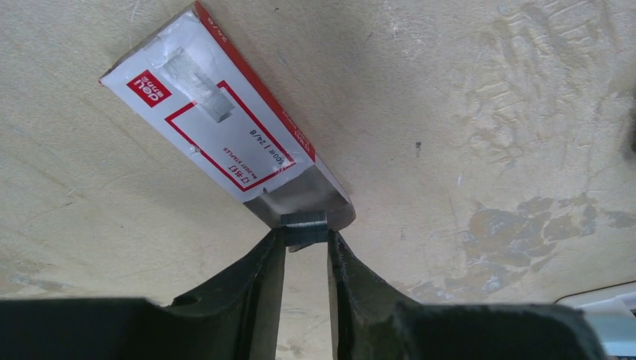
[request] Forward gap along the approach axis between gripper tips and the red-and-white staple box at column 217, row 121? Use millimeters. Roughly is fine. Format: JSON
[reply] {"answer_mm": 10}
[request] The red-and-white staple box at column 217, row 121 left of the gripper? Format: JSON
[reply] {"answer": true}
